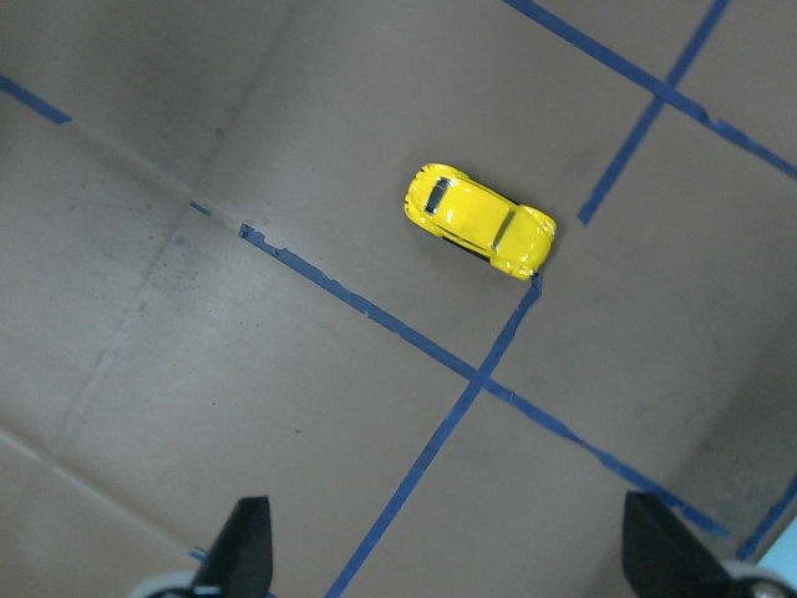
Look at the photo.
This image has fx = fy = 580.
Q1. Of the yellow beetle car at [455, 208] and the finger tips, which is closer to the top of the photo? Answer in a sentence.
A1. The yellow beetle car at [455, 208] is closer to the top edge than the finger tips.

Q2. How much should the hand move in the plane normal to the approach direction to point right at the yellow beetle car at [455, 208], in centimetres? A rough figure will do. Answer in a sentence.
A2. The in-plane displacement from the gripper axis to the yellow beetle car at [455, 208] amounts to 2cm right and 10cm up.

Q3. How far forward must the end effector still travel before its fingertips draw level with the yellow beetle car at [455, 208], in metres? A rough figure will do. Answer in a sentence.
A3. The gripper's remaining advance to be level with the yellow beetle car at [455, 208] is 0.23m.

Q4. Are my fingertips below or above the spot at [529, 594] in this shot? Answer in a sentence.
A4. In the shot, the fingertips are above the spot at [529, 594].

